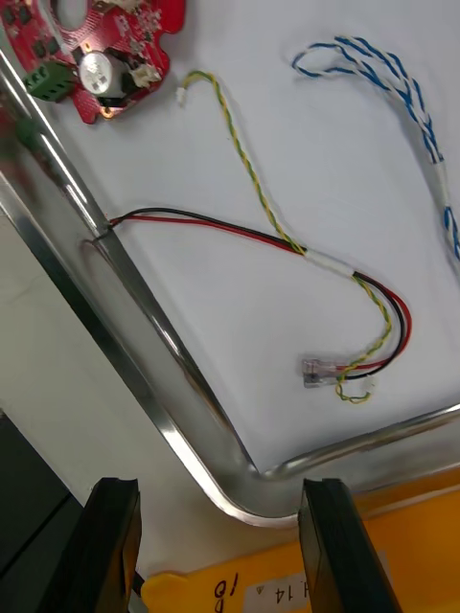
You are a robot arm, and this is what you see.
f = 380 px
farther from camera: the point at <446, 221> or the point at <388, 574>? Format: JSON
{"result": "point at <388, 574>"}
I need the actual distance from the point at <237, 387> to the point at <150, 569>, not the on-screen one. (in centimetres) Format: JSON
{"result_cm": 18.1}
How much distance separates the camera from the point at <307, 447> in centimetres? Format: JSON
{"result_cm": 21.8}
